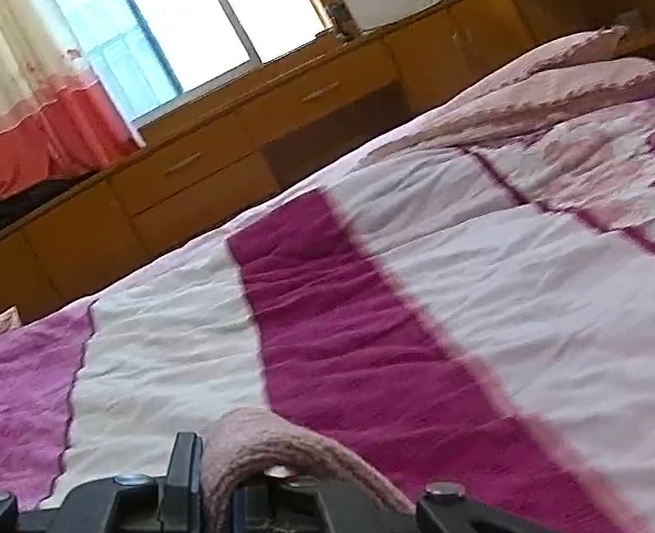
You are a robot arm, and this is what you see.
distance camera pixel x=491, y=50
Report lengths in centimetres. I'd say 227.5 cm.
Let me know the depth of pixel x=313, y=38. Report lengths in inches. Somewhere near 106.3 in.
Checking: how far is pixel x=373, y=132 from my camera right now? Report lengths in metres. Pixel x=373, y=132 sits about 2.397 m away.
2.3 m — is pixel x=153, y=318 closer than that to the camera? Yes
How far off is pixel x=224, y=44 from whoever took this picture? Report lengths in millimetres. 2779 mm from the camera.
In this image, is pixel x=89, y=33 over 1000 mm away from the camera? Yes
